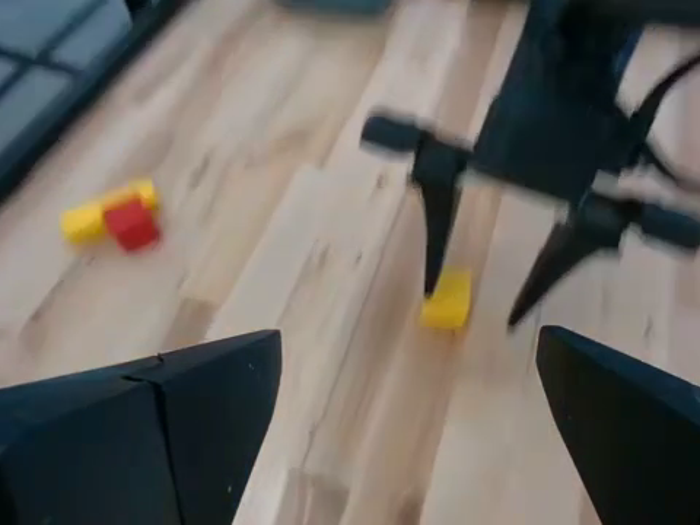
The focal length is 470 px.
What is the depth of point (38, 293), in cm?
35.4
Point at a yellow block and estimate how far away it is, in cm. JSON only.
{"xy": [444, 311], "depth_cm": 31.8}
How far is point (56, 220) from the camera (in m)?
0.389
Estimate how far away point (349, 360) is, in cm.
32.5
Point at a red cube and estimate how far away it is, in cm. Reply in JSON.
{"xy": [130, 218], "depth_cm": 35.6}
